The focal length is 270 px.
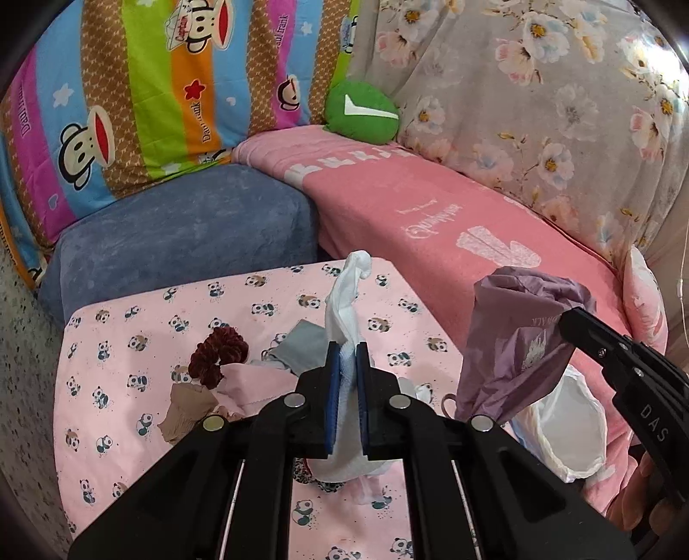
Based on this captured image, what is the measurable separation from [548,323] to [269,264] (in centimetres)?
64.8

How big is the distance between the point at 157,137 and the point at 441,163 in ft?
3.649

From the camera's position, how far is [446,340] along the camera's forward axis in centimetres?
41.0

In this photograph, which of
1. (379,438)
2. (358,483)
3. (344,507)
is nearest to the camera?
(379,438)

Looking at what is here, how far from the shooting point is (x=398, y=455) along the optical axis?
0.064 metres

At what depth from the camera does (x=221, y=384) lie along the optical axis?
0.276 metres

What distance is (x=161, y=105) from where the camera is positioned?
45.6cm

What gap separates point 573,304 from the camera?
131 mm

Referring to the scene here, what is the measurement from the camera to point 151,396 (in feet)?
0.809

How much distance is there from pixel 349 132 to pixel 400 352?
996 millimetres

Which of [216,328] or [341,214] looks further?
[341,214]

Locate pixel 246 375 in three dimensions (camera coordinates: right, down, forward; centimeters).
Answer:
(-11.4, 10.2, 26.3)

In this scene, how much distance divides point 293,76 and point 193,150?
1.494 ft

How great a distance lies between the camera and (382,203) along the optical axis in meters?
0.617

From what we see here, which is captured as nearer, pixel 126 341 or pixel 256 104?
pixel 126 341

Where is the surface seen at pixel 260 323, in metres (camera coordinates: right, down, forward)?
(-0.131, 0.060, 0.366)

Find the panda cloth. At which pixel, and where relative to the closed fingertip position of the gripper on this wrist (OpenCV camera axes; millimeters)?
(129,345), offset (-329, 59, 154)

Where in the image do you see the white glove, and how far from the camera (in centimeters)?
(347,302), 14.9 centimeters

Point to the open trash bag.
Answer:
[564,422]

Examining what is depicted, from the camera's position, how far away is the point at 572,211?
72.5 centimetres
